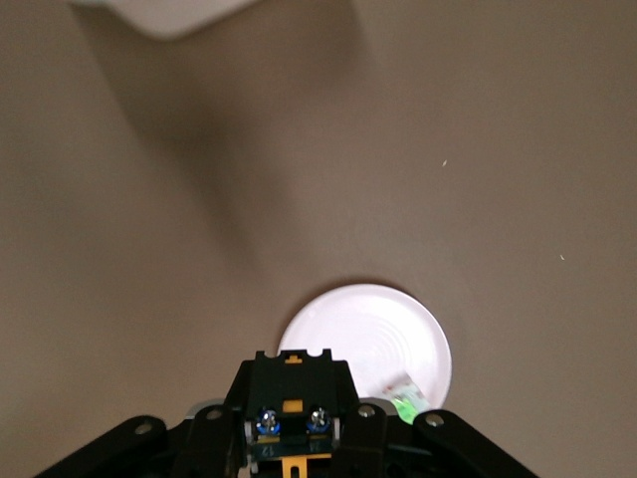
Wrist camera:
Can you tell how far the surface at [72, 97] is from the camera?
Its depth is about 38.0 cm.
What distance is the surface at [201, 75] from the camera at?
38.0 cm from the camera.
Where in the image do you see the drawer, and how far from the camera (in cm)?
I don't see any drawer in this image.
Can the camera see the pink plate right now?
yes
